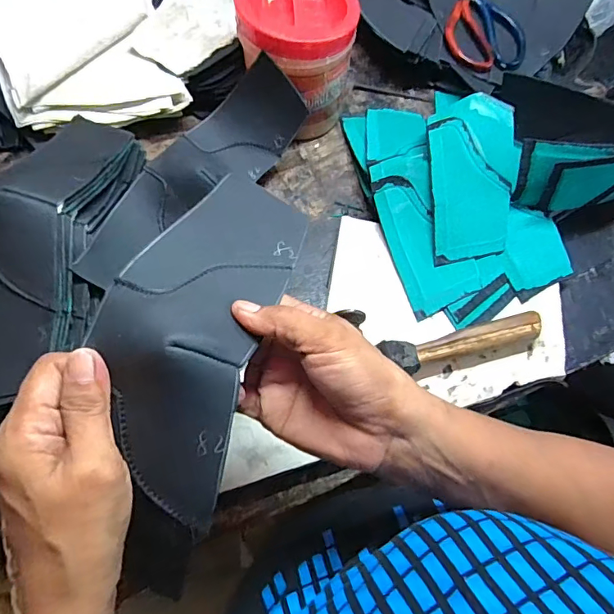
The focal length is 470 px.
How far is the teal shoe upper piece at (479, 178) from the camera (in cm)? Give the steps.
Endpoints: (470, 95), (480, 258)
True size: about 16.7 cm
Apparent size = sqrt((480 - 470)^2 + (258 - 95)^2) = 163 px
Depth = focal length * true size / apparent size = 470 * 16.7 / 163 = 48.2 cm
